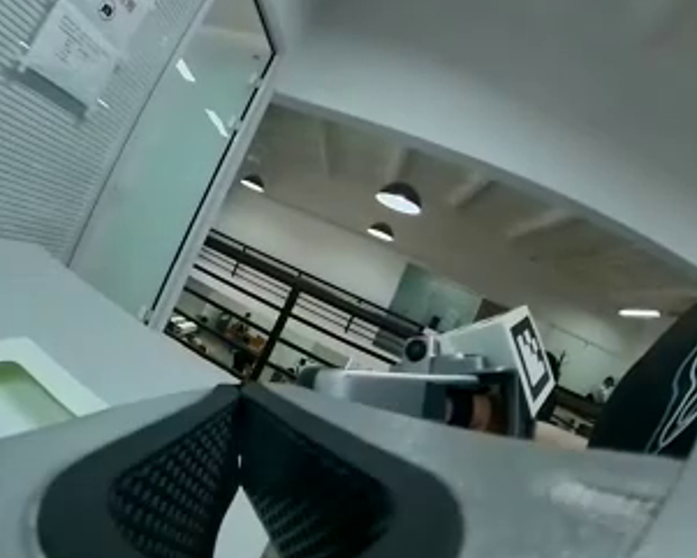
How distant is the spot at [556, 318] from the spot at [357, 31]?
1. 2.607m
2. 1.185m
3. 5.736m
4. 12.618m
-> 3
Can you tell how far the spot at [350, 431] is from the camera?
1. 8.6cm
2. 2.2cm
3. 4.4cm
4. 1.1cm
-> 1
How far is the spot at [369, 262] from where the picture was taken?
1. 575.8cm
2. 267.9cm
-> 1
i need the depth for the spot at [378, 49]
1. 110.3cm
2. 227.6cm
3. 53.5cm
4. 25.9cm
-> 2
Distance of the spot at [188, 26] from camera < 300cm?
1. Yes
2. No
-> 1
